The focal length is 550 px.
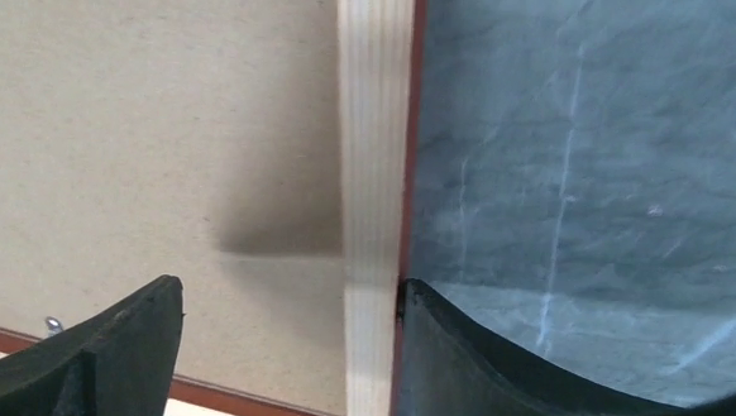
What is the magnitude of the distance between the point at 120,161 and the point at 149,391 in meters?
0.08

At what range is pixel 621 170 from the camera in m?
0.13

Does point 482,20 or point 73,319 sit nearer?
point 482,20

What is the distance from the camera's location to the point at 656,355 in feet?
0.51

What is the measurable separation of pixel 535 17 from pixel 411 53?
25mm

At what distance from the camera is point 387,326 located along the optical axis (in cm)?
16.0

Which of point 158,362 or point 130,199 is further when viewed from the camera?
point 130,199

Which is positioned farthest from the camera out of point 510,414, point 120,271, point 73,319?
point 73,319

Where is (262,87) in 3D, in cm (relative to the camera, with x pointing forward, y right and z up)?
(13.5, -2.7, 3.0)

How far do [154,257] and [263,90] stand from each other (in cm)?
7.9

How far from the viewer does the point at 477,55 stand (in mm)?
120

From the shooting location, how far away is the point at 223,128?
0.14 meters

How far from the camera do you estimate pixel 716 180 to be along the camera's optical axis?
124 millimetres

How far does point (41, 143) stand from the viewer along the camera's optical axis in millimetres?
164

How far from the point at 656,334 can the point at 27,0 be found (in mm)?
188

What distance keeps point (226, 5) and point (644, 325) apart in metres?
0.13

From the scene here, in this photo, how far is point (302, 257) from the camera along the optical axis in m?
0.16

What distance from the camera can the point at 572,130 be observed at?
0.410 feet

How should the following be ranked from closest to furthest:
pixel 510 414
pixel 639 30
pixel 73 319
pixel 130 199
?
1. pixel 510 414
2. pixel 639 30
3. pixel 130 199
4. pixel 73 319

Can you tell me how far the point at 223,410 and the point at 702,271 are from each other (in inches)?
6.62

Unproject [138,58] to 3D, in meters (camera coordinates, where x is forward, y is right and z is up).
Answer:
(0.139, -0.060, 0.039)

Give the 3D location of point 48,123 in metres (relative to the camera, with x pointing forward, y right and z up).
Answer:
(0.158, -0.097, 0.026)

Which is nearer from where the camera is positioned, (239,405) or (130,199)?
(130,199)
